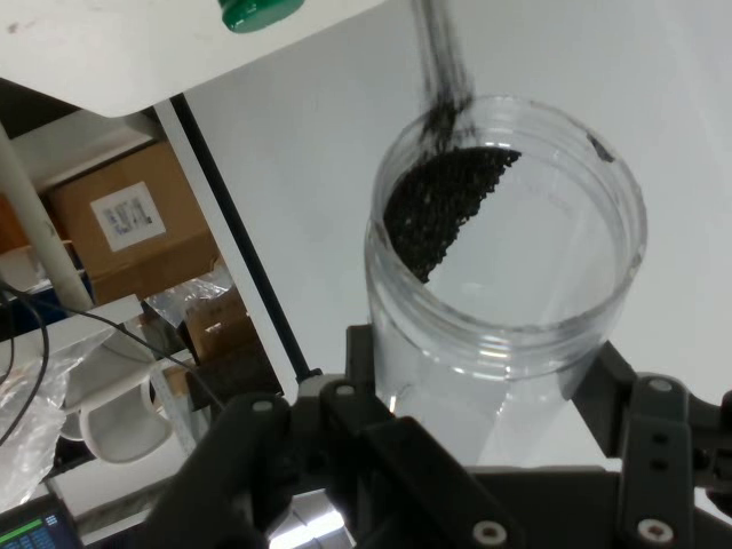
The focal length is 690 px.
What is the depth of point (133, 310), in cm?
103.0
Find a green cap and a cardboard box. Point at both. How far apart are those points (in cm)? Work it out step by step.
Green cap: at (245, 22), depth: about 27.9 cm
Cardboard box: at (130, 216), depth: about 122.3 cm
Gap in the image plane: about 36.7 cm
Depth gap = 122.3 - 27.9 = 94.4 cm
Total distance = sqrt(gap in the image plane^2 + depth gap^2) = sqrt(36.7^2 + 94.4^2) = 101.3 cm
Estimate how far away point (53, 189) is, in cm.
122.1
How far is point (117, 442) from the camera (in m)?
2.24
